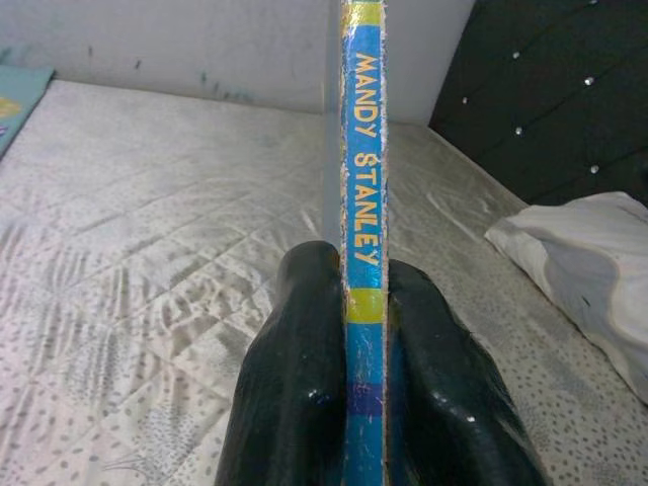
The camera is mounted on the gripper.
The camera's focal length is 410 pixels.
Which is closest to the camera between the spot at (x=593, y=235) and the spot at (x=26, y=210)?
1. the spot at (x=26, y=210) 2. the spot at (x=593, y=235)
1
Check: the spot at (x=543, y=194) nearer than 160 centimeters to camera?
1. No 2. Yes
2
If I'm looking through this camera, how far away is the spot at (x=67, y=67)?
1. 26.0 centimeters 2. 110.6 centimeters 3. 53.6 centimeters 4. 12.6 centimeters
2
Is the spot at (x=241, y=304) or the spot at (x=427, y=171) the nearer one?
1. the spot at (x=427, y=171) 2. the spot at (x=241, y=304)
2
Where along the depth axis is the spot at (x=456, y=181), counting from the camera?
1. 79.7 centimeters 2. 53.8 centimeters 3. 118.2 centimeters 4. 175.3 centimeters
3
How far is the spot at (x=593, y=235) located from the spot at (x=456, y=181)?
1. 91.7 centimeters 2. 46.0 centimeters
2
